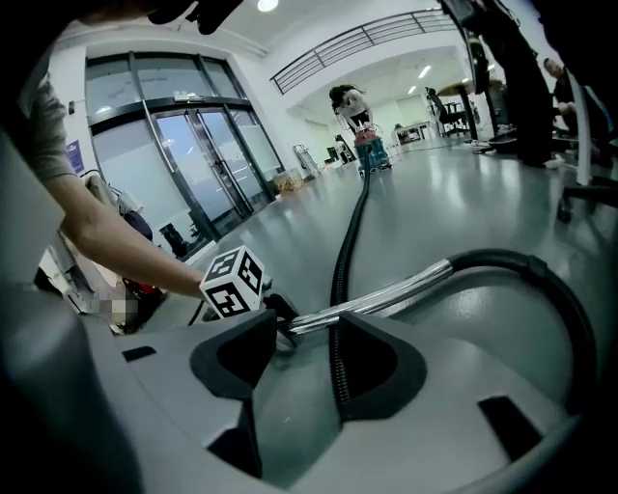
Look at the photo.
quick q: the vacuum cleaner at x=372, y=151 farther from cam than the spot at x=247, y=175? no
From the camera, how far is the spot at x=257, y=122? I'd say 3.11 meters.
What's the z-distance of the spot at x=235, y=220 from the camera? The depth is 2.49 meters.
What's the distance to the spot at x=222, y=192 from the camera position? Approximately 2.31 meters.
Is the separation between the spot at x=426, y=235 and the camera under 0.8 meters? yes
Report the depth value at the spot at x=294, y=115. It's 4.01 meters away.
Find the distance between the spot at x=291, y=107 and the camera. 3.59 meters.
